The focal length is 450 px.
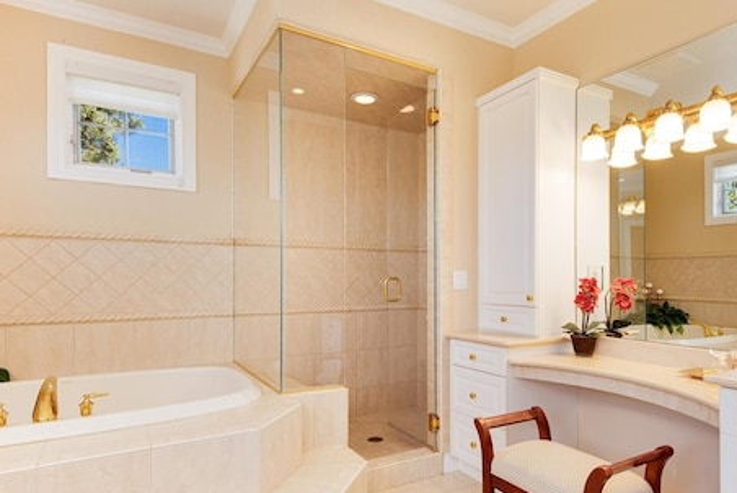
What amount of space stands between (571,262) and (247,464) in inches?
78.7

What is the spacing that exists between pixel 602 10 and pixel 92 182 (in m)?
3.10

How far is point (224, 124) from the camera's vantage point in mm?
3260

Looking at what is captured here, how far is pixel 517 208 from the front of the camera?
8.54 feet

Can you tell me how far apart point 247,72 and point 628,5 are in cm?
220

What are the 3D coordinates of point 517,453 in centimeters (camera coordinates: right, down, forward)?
(62, 86, 177)

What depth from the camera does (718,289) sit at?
6.22 feet

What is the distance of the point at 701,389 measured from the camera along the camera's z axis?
5.29 ft

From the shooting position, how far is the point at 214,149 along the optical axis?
3.22 metres

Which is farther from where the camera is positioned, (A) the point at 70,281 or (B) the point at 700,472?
(A) the point at 70,281

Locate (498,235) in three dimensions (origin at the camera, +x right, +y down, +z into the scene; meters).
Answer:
(0.80, -0.06, 2.74)

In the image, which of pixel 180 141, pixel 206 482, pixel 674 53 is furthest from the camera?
pixel 180 141

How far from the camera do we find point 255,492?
1.77 metres

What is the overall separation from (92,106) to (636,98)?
3167mm

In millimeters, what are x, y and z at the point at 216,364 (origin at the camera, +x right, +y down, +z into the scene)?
(-998, 795, 3042)

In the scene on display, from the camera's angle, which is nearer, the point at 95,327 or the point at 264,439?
the point at 264,439

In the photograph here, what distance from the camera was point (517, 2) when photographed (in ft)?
9.18

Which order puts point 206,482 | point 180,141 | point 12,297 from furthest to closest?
point 180,141, point 12,297, point 206,482

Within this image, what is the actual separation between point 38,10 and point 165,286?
168 cm

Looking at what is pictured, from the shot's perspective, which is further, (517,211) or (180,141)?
(180,141)

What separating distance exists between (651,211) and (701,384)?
3.03ft

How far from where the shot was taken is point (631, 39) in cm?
238

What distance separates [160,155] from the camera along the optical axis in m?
3.14
